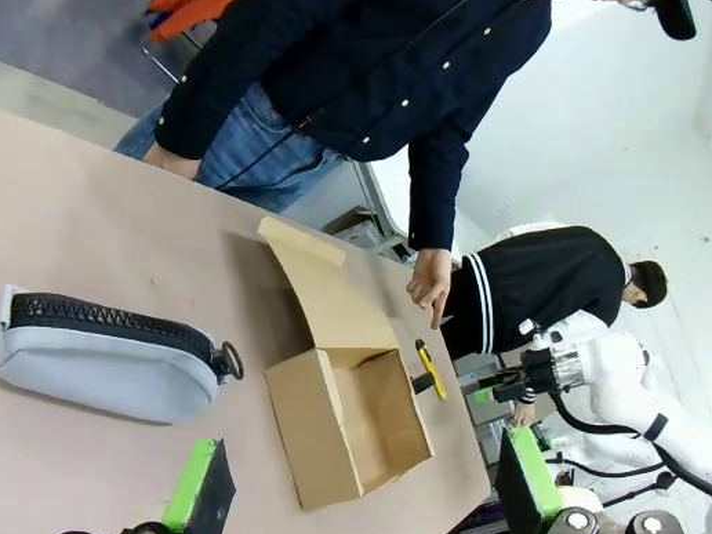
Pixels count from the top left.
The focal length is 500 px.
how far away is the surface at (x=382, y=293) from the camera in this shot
about 40.4 in

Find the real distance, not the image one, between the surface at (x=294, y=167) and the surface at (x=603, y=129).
about 105.5 in

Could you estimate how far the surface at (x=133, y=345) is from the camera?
about 14.0 in

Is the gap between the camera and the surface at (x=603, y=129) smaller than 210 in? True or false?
true

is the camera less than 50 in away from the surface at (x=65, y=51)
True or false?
false

